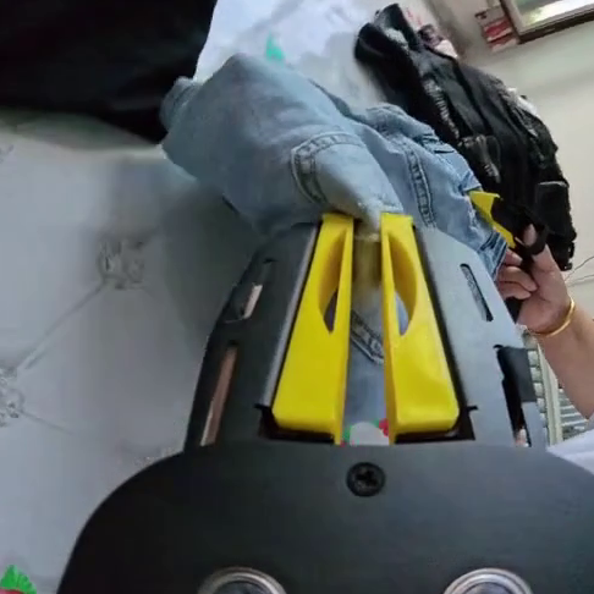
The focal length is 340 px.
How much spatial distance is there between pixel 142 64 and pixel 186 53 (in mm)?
43

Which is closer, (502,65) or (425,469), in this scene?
(425,469)

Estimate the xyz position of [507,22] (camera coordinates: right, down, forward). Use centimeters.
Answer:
(129.6, -171.4, 142.2)

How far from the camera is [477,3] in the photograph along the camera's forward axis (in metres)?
1.38

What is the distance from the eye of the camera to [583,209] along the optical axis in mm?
1548

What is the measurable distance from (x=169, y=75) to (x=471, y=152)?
2.437ft

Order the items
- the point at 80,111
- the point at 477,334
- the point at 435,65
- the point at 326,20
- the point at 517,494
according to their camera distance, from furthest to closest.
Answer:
the point at 435,65 → the point at 326,20 → the point at 80,111 → the point at 477,334 → the point at 517,494

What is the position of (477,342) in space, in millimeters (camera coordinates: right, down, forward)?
(41, 12, 74)

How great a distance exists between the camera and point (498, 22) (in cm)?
146.1

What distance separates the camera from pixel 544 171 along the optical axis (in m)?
0.82

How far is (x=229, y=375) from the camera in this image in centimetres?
7.8

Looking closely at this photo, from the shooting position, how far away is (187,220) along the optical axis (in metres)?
0.27

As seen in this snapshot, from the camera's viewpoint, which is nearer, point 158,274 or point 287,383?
point 287,383

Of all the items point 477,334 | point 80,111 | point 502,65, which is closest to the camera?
point 477,334

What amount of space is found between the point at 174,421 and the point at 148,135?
0.702 ft

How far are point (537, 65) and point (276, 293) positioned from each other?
2587 mm

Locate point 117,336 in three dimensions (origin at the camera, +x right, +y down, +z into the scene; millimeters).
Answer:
(-122, 31, 225)

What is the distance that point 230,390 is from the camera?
0.249 ft

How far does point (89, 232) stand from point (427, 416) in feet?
0.76

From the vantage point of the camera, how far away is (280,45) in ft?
1.25

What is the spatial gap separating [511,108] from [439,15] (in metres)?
1.35

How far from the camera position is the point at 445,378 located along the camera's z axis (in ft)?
0.23

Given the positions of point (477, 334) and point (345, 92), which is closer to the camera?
point (477, 334)
